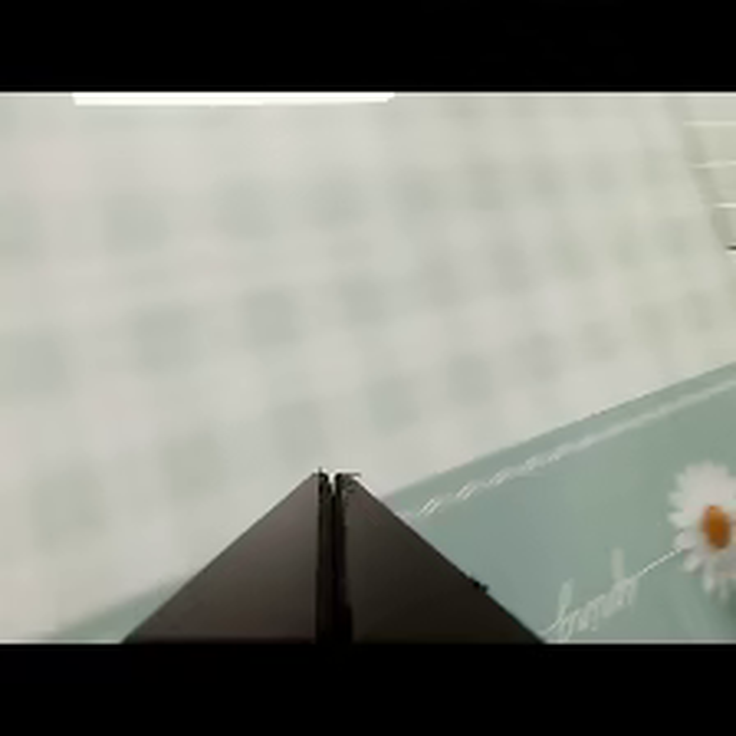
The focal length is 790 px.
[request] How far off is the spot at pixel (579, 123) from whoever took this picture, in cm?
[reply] about 76.3 cm
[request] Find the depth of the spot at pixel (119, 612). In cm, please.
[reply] about 43.8 cm
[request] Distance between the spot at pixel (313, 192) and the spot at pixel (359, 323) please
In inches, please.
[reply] about 4.1 in
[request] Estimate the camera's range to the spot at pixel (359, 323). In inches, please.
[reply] about 22.4 in
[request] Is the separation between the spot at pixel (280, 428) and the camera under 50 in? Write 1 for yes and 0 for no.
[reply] 1
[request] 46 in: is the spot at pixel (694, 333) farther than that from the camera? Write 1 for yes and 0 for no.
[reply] 0
